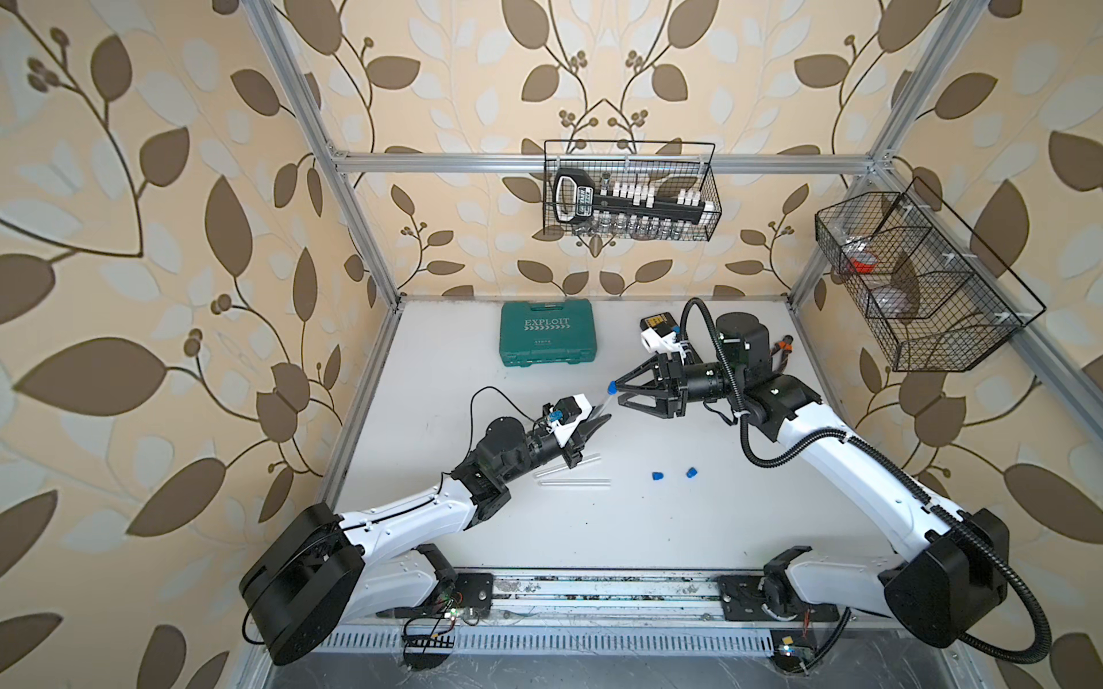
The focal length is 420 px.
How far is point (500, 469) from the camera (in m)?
0.616
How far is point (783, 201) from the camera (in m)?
1.024
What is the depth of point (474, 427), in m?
0.687
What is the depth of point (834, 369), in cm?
111.8
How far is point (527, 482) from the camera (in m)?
0.897
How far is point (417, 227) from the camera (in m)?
1.086
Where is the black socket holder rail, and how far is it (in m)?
(575, 200), 0.863 m
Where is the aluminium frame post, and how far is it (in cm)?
(355, 202), 102.0 cm
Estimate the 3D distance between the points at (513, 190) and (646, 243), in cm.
36.8
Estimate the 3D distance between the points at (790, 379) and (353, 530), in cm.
57.3
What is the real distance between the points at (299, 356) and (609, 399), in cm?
64.9
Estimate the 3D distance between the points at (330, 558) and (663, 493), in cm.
62.6
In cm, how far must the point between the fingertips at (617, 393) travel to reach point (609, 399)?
1.8
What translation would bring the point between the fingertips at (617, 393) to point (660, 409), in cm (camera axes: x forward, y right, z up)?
0.1, 6.8, -2.5
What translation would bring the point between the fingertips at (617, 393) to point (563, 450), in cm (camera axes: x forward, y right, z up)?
1.7, -8.5, -9.3
